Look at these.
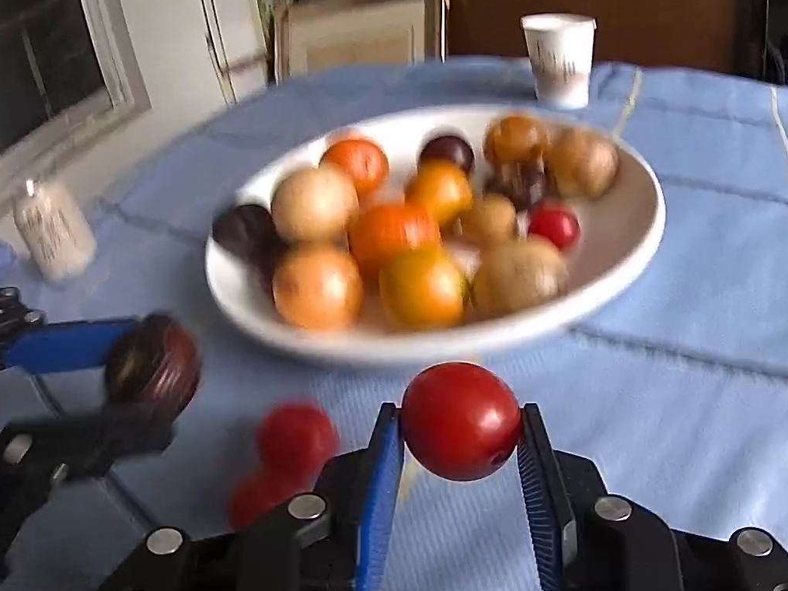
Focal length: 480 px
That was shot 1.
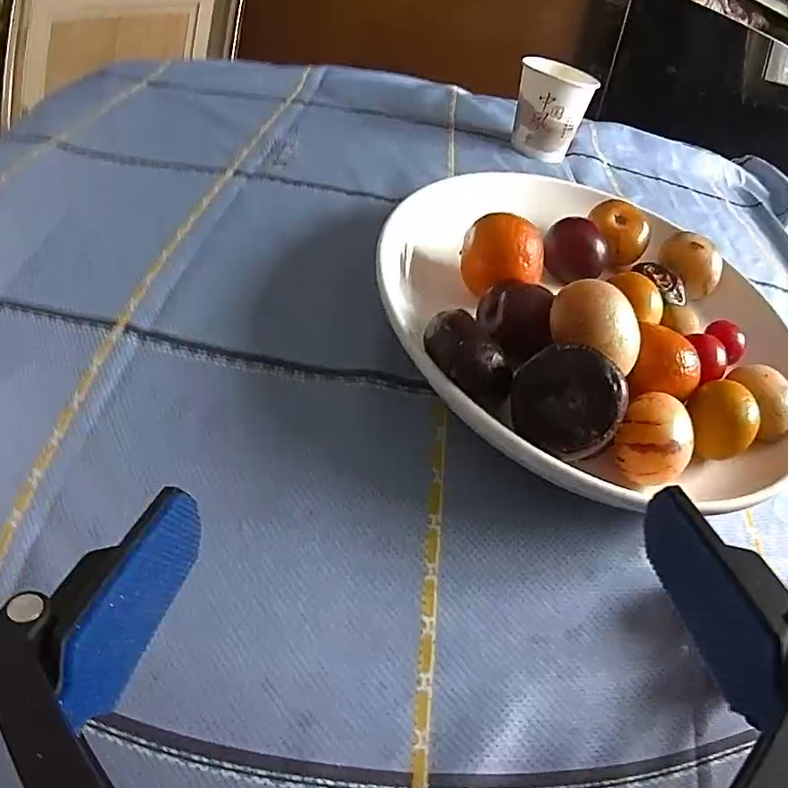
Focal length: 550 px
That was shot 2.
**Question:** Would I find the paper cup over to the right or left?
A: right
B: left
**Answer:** A

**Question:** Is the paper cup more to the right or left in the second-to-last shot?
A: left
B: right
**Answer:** B

